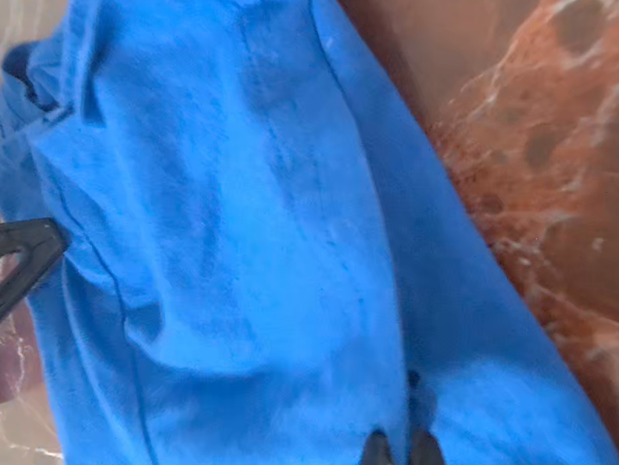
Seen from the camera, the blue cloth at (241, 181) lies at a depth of fifteen centimetres.
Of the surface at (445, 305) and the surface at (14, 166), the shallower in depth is the surface at (445, 305).
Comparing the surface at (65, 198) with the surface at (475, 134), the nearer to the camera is the surface at (475, 134).
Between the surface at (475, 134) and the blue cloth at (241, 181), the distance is seven centimetres.
